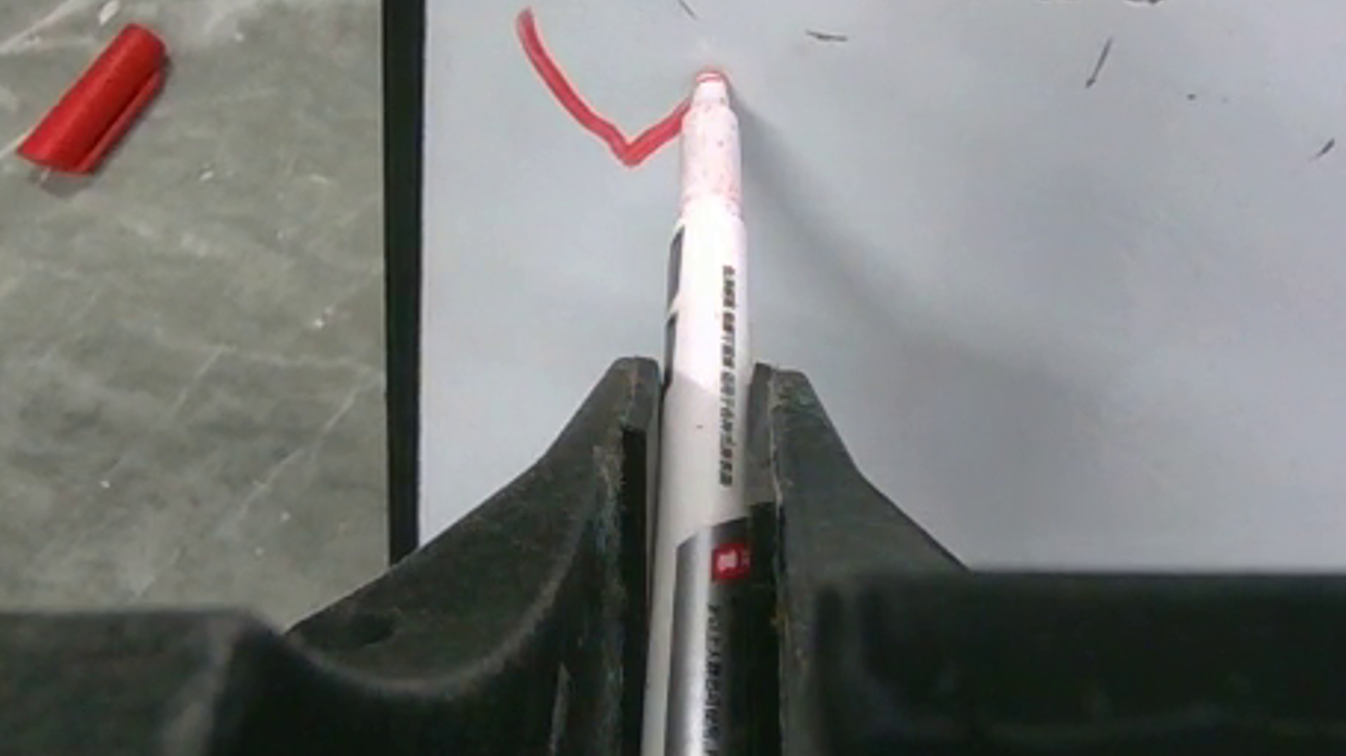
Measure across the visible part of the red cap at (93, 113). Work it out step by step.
Actual size: about 3.9 cm
Endpoints: (48, 166), (157, 42)
Apparent size = sqrt((157 - 48)^2 + (166 - 42)^2) = 165 px
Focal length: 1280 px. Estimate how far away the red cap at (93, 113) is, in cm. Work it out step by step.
Depth = focal length * actual size / apparent size = 1280 * 3.9 / 165 = 30.3 cm
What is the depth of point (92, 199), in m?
0.313
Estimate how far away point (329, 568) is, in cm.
30.5
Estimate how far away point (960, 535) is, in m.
0.261
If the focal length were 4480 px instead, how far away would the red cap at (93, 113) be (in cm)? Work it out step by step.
Depth = focal length * actual size / apparent size = 4480 * 3.9 / 165 = 105.9 cm
